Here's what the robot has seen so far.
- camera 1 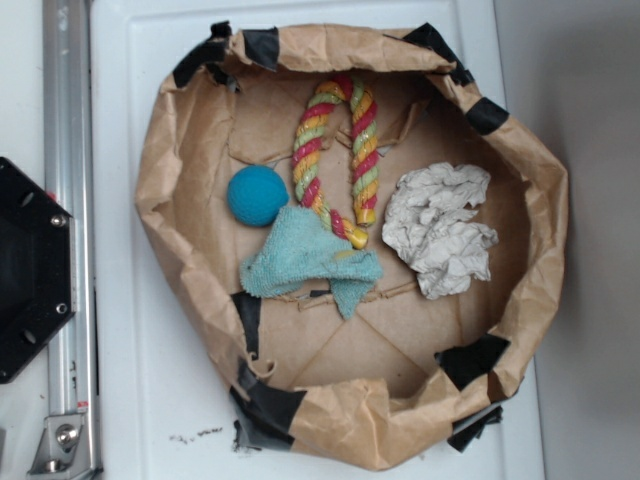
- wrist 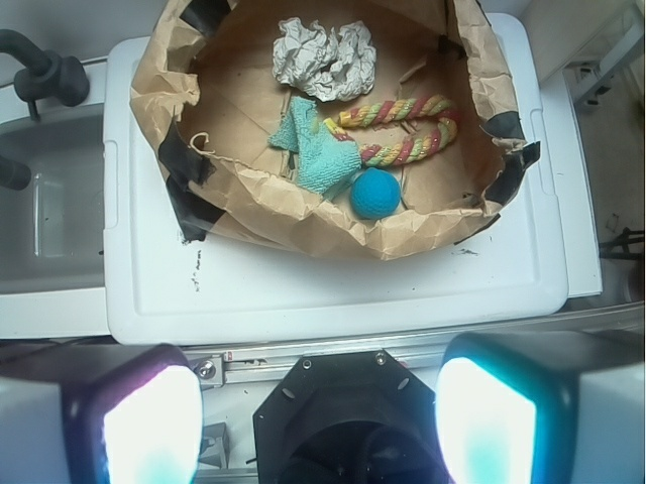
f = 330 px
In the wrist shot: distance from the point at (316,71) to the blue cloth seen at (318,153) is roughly 81 millimeters
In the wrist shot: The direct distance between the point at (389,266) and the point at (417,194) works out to 69 millimeters.
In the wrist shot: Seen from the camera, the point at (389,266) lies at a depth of 299 millimeters.
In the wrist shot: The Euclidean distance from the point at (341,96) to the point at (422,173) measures 97 millimeters.
